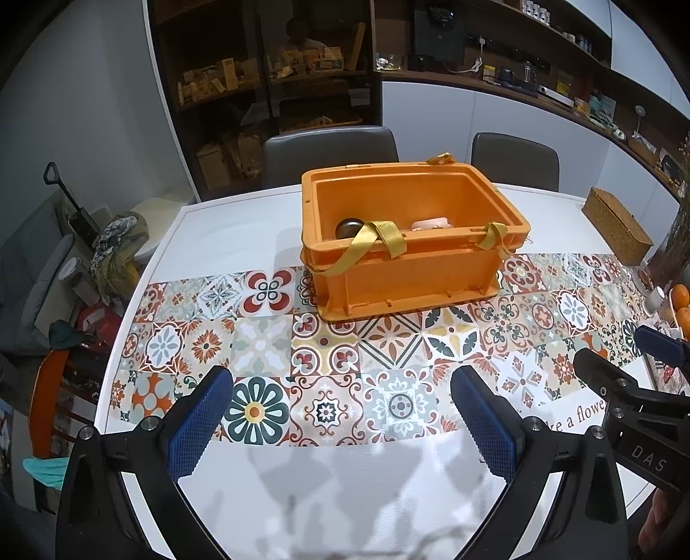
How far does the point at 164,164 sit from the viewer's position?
1183 millimetres

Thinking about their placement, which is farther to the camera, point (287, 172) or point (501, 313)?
point (287, 172)

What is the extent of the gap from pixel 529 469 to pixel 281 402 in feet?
1.005

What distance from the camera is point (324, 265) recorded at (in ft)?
0.947

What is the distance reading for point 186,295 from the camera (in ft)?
1.419

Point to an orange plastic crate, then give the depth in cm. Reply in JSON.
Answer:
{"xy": [409, 275], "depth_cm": 33.2}

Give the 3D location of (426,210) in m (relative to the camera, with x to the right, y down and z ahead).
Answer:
(0.152, -0.150, 0.446)

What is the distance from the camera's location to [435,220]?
404 mm

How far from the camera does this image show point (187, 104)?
75.6 cm

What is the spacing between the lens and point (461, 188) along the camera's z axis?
41.2 cm

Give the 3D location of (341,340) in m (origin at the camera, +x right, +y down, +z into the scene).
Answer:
(-0.001, 0.065, 0.362)

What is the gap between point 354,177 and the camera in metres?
0.388

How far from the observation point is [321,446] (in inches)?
10.77

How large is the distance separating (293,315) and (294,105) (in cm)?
123.3

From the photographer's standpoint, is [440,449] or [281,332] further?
[281,332]

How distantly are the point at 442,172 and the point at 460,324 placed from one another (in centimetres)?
25.3

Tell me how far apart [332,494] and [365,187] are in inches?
17.04

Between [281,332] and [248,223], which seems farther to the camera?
[248,223]
